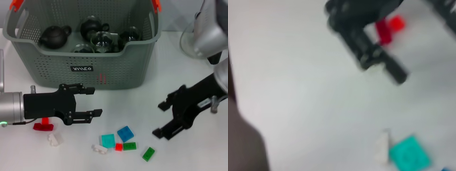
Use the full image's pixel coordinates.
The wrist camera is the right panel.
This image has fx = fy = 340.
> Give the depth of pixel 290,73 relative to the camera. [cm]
~43.8 cm
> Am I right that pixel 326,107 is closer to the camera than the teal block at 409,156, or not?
no
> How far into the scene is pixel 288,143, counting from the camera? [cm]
~38.8 cm
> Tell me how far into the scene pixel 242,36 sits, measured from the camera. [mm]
~494 mm
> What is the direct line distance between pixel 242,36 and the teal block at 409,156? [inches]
~11.6 in
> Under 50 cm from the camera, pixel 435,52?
yes
